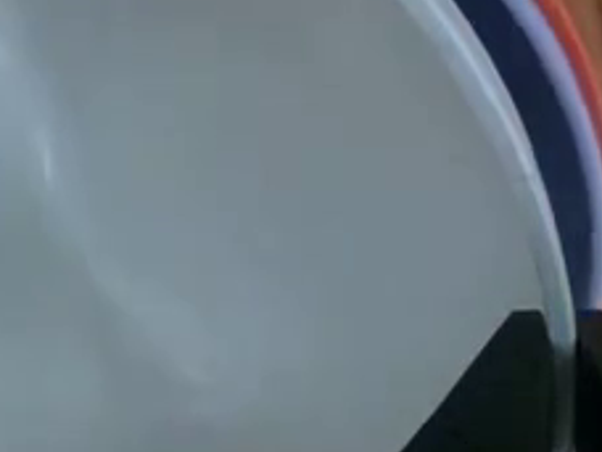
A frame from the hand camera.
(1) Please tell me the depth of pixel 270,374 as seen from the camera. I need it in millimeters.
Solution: 152 mm
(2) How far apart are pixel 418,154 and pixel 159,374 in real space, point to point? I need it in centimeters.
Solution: 6.9 cm
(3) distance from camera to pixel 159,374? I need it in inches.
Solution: 6.3 in
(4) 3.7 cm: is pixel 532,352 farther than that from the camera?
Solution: yep
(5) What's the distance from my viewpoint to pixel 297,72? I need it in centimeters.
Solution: 12.4 cm
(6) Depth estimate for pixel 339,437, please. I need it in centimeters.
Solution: 14.4 cm
